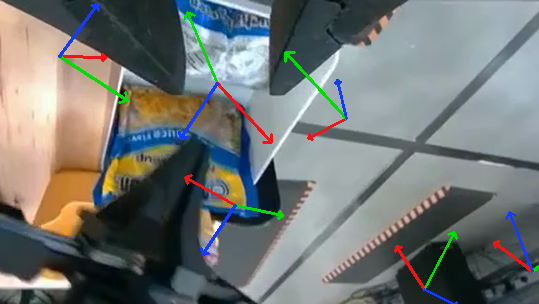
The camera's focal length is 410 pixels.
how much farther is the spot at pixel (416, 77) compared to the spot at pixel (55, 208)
1263 mm

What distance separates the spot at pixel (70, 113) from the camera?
387 mm

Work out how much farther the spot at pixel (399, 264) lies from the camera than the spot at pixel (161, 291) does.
3147 mm

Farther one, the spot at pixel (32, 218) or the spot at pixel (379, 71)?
the spot at pixel (379, 71)

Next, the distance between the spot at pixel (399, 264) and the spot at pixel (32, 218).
3284 mm

